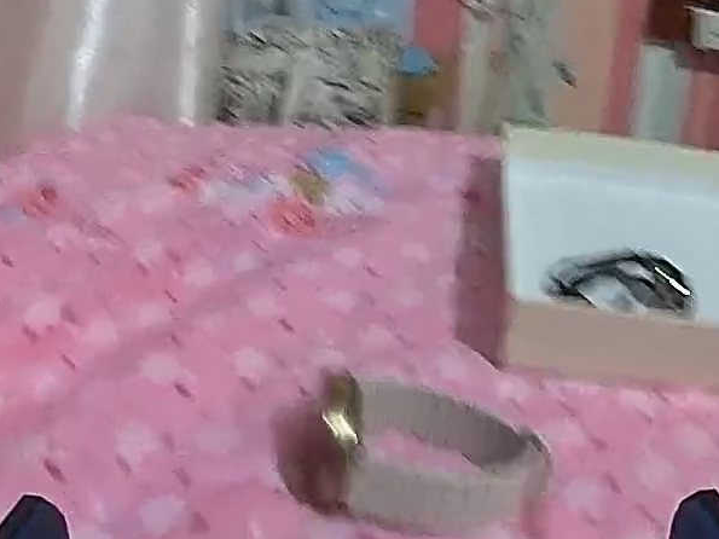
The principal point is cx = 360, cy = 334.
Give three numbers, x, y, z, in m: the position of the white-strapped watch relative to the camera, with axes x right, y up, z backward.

[0.009, -0.058, -0.216]

